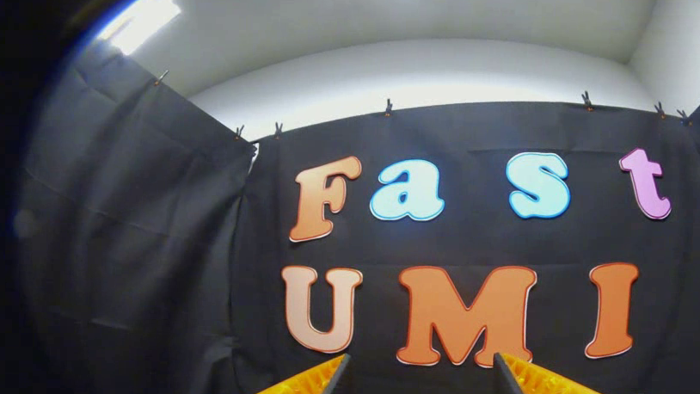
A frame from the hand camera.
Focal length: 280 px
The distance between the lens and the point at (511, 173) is 672 millimeters.
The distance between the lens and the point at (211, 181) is 1007 millimeters.
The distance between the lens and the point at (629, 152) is 523 millimeters.
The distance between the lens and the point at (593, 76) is 934 millimeters.
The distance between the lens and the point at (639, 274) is 385 millimeters.
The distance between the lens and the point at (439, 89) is 1179 millimeters.
